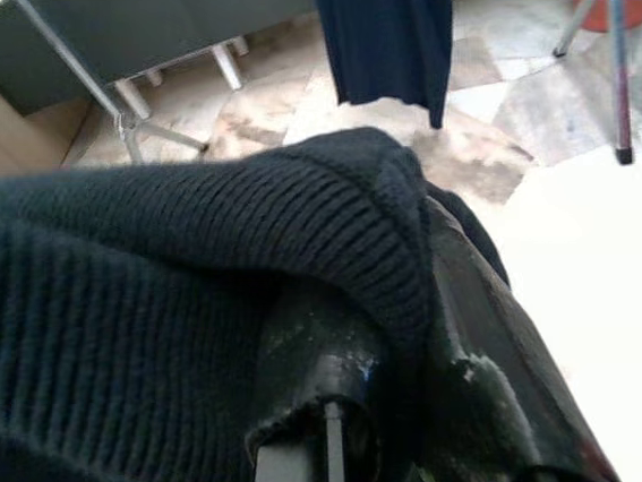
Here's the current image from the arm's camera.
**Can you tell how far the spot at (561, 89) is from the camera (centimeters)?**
I'd say 110.8 centimeters.

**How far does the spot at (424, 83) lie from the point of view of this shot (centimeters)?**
About 100.0 centimeters from the camera.

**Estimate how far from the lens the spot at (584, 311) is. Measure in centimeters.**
About 80.1 centimeters from the camera.

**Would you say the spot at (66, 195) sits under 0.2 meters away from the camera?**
yes

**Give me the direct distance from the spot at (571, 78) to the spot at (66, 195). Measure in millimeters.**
Approximately 1300 millimeters.

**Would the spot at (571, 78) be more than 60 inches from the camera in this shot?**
no

